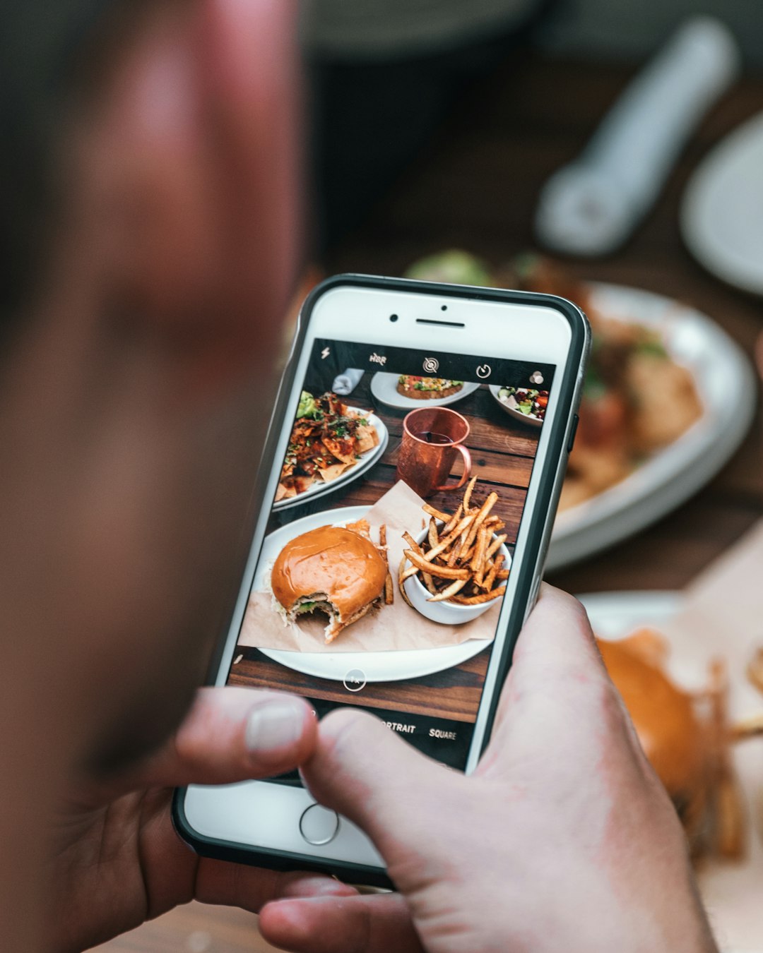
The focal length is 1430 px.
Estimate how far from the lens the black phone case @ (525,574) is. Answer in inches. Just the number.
15.4
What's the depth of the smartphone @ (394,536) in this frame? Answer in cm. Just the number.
39.7
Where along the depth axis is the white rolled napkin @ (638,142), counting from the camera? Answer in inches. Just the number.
36.6
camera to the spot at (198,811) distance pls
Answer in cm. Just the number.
38.6
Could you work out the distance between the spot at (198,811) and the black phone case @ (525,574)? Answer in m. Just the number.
0.110
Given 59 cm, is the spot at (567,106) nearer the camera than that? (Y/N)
N
